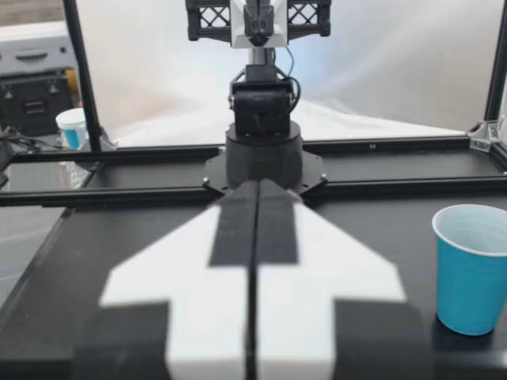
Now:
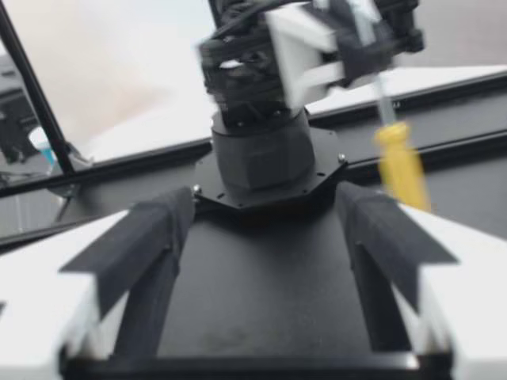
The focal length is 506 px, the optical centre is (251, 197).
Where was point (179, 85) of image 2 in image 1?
[201, 97]
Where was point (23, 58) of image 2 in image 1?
[82, 52]
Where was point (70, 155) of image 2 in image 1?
[101, 137]
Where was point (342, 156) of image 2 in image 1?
[324, 175]
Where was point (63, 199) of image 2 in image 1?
[88, 172]
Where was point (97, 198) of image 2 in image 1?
[116, 176]
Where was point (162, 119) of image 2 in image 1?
[181, 122]
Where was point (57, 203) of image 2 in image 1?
[83, 174]
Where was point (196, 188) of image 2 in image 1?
[205, 179]
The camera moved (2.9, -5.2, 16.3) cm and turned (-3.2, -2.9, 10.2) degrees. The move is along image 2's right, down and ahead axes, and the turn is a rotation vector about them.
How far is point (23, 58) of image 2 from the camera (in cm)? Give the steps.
In image 1: (82, 52)
Lens distortion: small
Corrected for the turn = (82, 52) rotated by (3.2, 2.9, -10.2) degrees = (82, 54)
Shift in x = 82 − 23 = 59 px
Pixels from centre = 82 − 251 = -169 px
Depth = (focal length × move right − pixels from centre × move ahead) ÷ shift = (506 × 2.9 − (-169) × 16.3) ÷ 59 = (1467.4 − (-2754.7)) ÷ 59 = 4222.1 ÷ 59 = 71.6 cm
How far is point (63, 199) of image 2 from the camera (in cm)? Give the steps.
In image 1: (88, 172)
Lens distortion: small
Corrected for the turn = (88, 172) rotated by (3.2, 2.9, -10.2) degrees = (111, 171)
Shift in x = 111 − 63 = 48 px
Pixels from centre = 111 − 251 = -140 px
Depth = (focal length × move right − pixels from centre × move ahead) ÷ shift = (506 × 2.9 − (-140) × 16.3) ÷ 48 = (1467.4 − (-2282)) ÷ 48 = 3749.4 ÷ 48 = 78.1 cm
